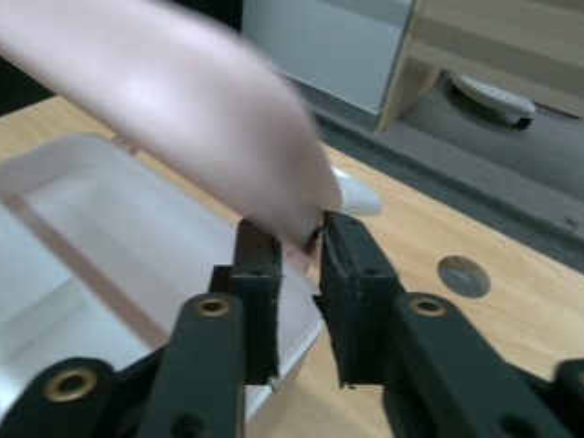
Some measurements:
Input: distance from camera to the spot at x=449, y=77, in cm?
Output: Looking through the camera, the spot at x=449, y=77 is about 202.9 cm away.
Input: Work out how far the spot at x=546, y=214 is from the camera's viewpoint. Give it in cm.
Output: In camera coordinates, the spot at x=546, y=214 has a depth of 138.7 cm.
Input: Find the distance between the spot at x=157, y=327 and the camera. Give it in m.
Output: The spot at x=157, y=327 lies at roughly 0.198 m from the camera.
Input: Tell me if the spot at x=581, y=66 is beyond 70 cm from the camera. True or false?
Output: True.
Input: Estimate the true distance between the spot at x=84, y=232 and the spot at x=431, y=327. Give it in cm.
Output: The real-world distance between the spot at x=84, y=232 and the spot at x=431, y=327 is approximately 22.5 cm.
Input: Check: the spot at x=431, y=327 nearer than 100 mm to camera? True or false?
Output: True.
